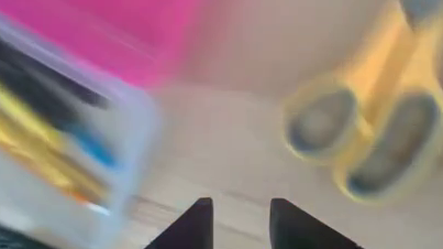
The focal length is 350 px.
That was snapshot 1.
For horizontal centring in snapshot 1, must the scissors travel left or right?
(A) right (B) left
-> B
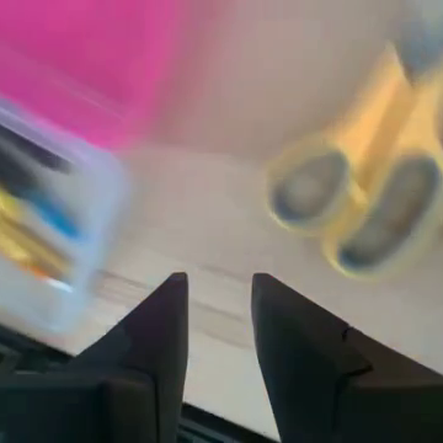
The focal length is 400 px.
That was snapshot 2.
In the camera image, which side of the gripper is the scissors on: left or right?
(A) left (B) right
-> B
